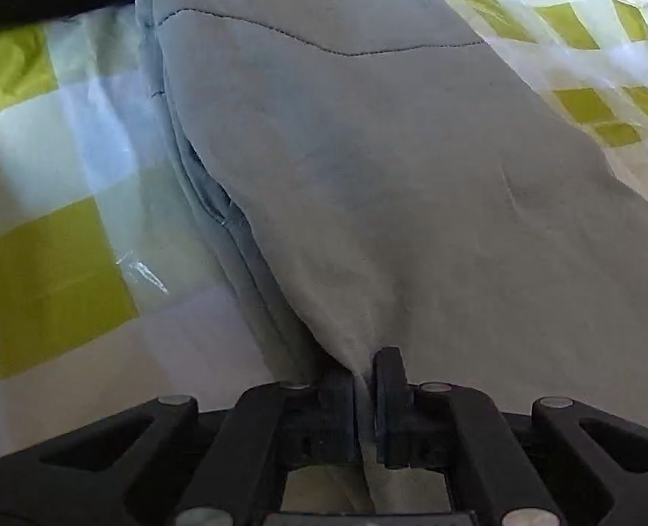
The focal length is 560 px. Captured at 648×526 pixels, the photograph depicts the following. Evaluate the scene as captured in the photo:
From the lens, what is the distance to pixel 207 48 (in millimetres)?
191

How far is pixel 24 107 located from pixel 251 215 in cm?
10.5

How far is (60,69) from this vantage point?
0.653 feet

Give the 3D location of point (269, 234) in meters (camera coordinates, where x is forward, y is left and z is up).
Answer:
(0.160, 0.016, 0.008)

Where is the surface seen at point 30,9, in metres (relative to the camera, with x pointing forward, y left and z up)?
(0.204, 0.132, 0.109)

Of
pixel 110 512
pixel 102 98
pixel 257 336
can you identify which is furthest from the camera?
pixel 102 98

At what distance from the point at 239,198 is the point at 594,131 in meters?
0.23

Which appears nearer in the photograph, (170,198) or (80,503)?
(80,503)

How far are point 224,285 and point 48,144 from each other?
8.4 cm

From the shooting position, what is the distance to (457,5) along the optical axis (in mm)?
330

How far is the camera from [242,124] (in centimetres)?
18.0

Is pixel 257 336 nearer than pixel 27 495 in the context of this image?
No

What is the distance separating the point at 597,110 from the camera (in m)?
0.32

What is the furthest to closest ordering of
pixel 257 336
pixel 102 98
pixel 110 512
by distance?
pixel 102 98 > pixel 257 336 > pixel 110 512

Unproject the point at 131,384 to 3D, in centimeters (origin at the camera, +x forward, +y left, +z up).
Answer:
(14.8, 5.4, -3.4)

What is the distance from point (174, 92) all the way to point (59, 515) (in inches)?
6.26

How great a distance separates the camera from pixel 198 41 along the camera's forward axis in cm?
19.0

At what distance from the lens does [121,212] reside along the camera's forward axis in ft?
0.57

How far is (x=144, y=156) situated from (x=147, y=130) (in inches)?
0.48

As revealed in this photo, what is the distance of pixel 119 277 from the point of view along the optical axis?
16.3cm

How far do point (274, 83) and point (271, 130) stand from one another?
0.02 meters

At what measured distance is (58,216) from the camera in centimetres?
16.7

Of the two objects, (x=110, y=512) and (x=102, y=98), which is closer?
(x=110, y=512)
